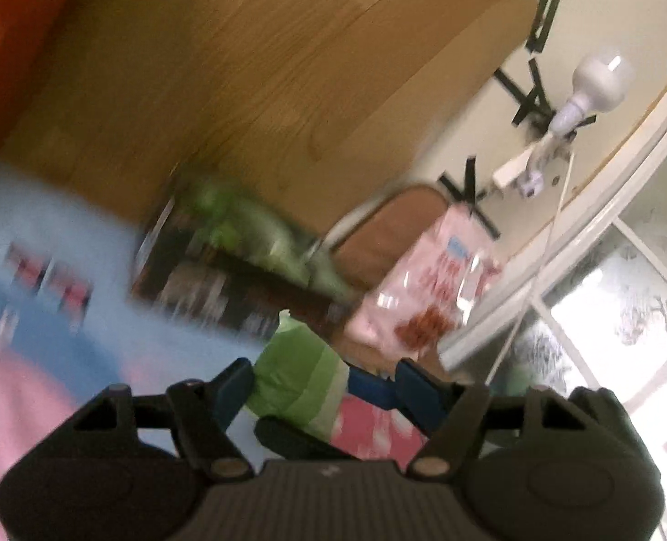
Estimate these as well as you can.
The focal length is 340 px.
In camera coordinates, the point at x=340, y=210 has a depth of 16.9 inches.
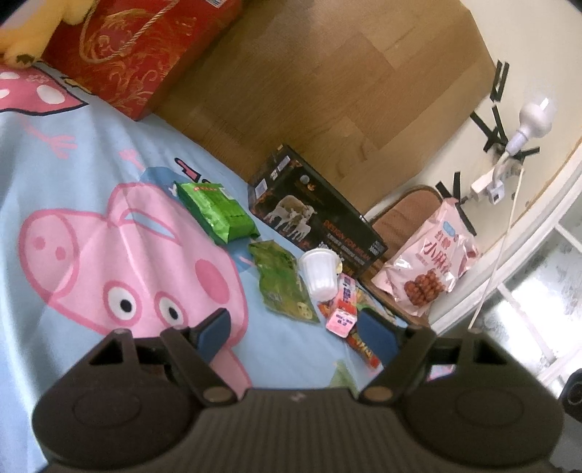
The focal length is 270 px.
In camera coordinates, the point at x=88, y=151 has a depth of 6.0 inches.
